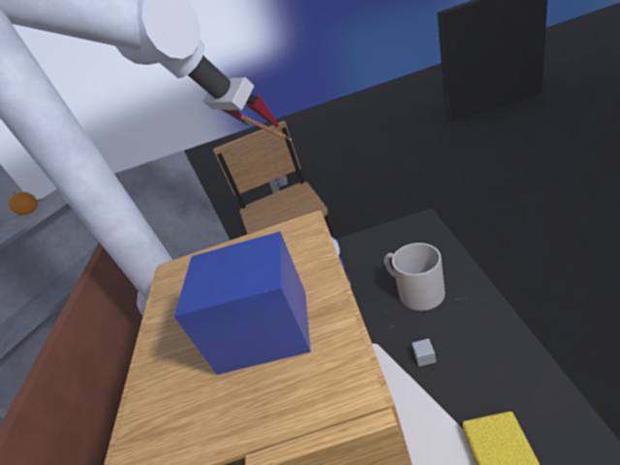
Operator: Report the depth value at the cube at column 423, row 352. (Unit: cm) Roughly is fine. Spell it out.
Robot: Sixty-six centimetres.
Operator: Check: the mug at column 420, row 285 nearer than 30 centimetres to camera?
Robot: No.
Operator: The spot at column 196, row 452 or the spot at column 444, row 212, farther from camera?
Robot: The spot at column 444, row 212.
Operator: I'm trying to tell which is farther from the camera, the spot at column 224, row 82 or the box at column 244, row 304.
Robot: The spot at column 224, row 82.
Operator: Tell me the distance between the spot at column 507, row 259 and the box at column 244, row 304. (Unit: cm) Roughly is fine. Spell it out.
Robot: Two hundred two centimetres.
